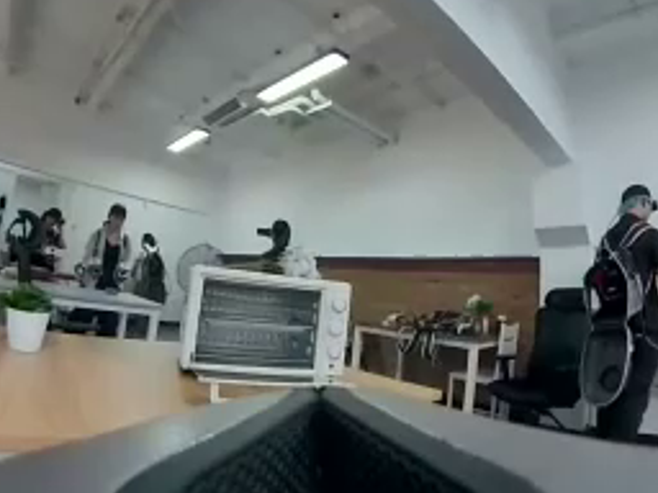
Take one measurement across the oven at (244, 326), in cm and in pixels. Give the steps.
Actual span: about 41.9 cm
Edge pixels: (184, 323), (345, 333)
Apparent span = sqrt((345 - 184)^2 + (333 - 323)^2) = 161 px
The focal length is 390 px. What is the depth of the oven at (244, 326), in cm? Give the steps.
Distance from the camera = focal length * actual span / apparent span = 390 * 41.9 / 161 = 101.5 cm
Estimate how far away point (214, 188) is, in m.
6.600
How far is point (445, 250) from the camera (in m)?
3.833
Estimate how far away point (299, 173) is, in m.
5.885
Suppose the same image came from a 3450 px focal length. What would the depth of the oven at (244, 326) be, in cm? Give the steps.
Distance from the camera = focal length * actual span / apparent span = 3450 * 41.9 / 161 = 897.9 cm
